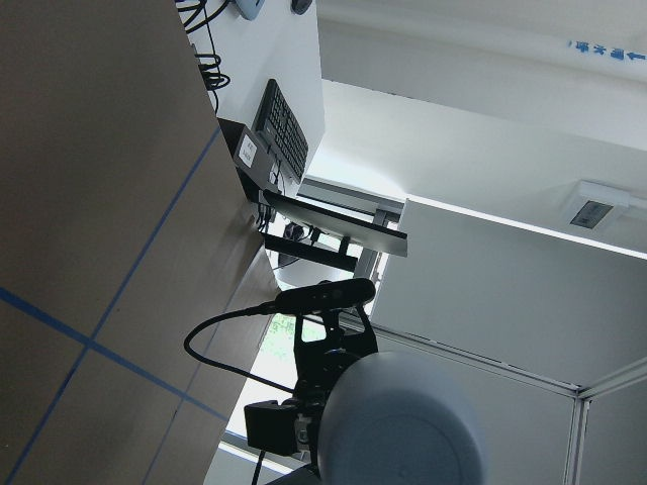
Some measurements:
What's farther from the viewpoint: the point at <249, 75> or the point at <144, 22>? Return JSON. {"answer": "point at <249, 75>"}
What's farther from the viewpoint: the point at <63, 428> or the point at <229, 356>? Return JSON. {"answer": "point at <229, 356>"}
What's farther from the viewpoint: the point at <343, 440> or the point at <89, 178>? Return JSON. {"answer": "point at <89, 178>"}
